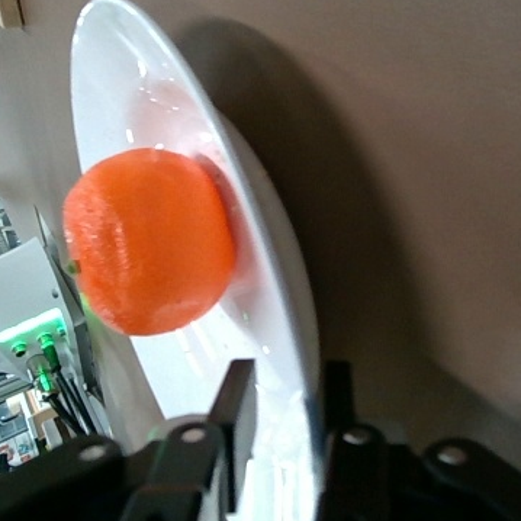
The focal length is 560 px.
width of the orange near (144, 216)? 5.2 cm
Which is further off, the plate near (138, 95) or the orange near (144, 216)? The plate
